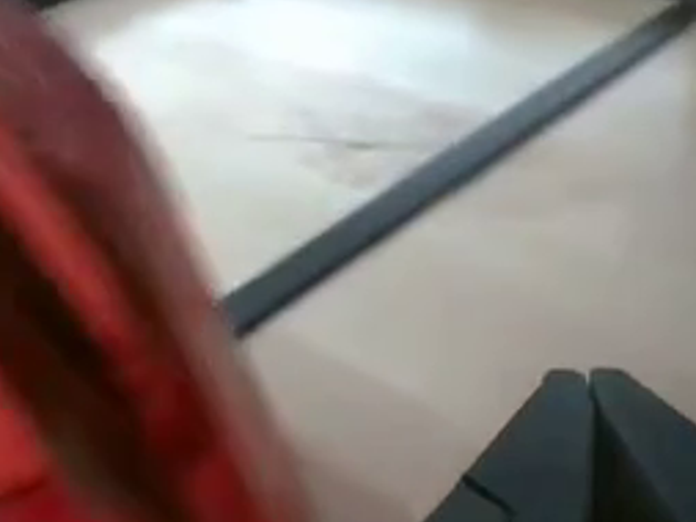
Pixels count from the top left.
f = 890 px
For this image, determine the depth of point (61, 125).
I'd estimate 89mm.
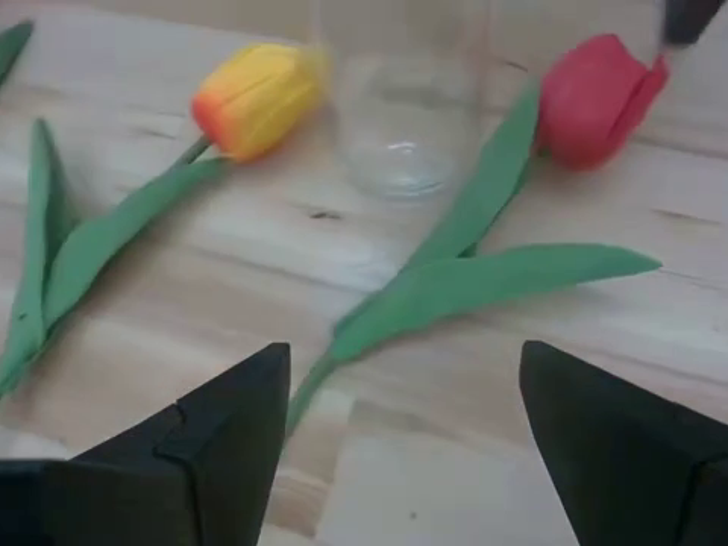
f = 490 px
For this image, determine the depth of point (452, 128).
I'd estimate 183mm.
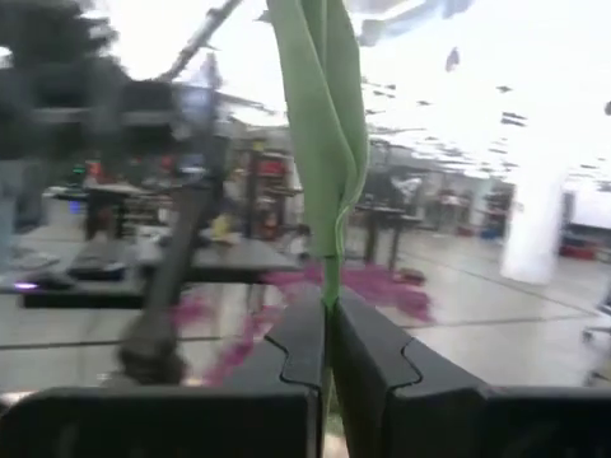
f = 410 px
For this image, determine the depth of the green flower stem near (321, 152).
I'd estimate 96mm.
